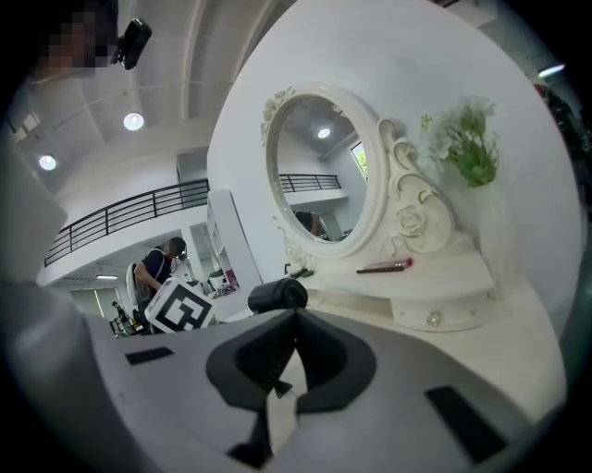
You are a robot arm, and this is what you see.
How far does the camera sit from the surface at (x=177, y=182)? Roughly is fine.

about 3084 mm

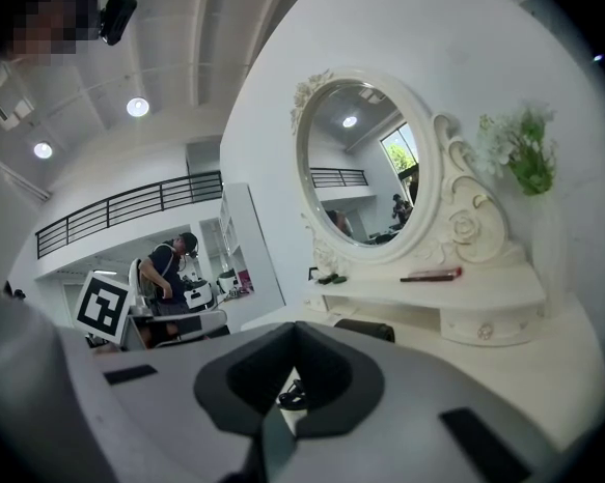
How far does the camera sit from the surface at (x=372, y=120)? Roughly is fine.

about 373 mm

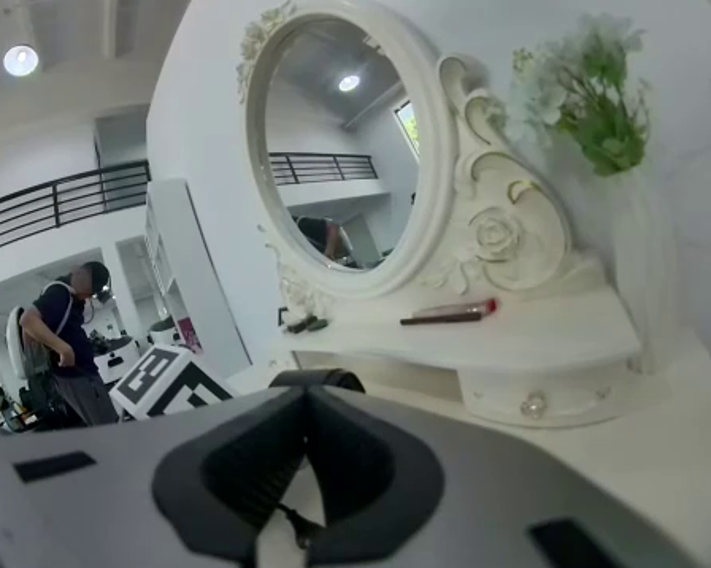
How far does the camera sit from the surface at (x=286, y=300)? Roughly is fine.

about 673 mm

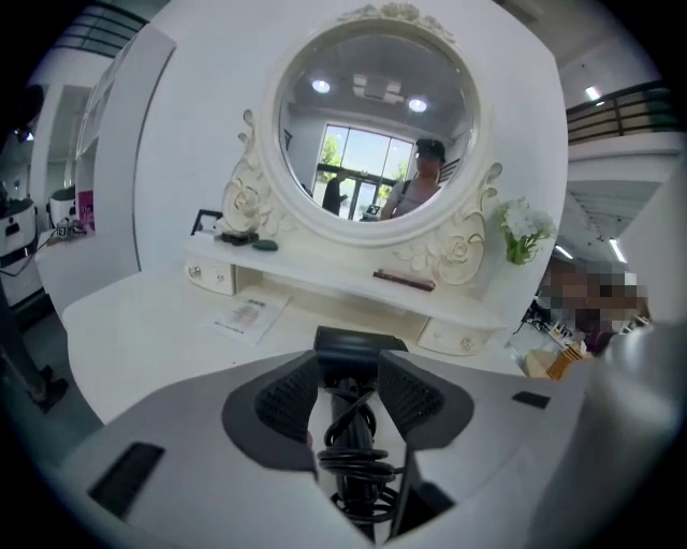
How far does the camera sit from the surface at (x=257, y=180)? Roughly is fine.

about 316 mm

